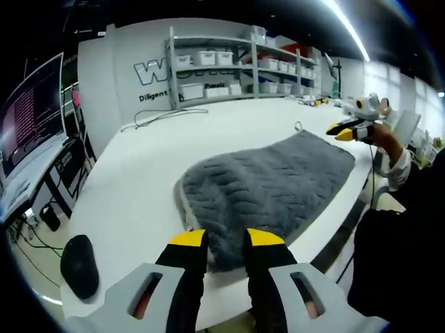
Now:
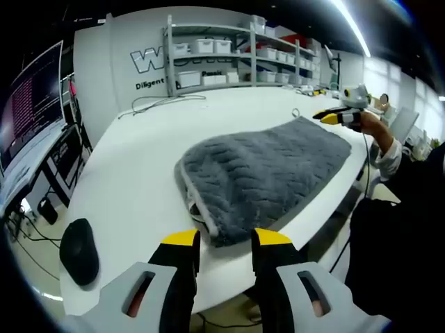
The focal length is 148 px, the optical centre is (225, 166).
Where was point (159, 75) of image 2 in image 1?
[162, 87]
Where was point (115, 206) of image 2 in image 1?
[115, 225]
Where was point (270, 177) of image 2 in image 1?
[269, 200]
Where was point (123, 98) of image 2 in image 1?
[126, 110]
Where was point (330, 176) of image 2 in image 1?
[333, 194]
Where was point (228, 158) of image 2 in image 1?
[227, 180]
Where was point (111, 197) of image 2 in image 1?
[111, 215]
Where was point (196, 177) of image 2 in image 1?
[194, 200]
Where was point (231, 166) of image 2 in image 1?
[230, 189]
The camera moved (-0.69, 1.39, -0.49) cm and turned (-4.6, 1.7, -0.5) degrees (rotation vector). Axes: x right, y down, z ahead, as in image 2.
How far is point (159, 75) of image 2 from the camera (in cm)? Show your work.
In image 1: (162, 87)
Lens distortion: too large to triangulate
Estimated depth ≈ 211.2 cm
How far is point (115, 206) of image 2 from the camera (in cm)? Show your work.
In image 1: (115, 225)
Lens distortion: too large to triangulate
Estimated depth ≈ 17.3 cm
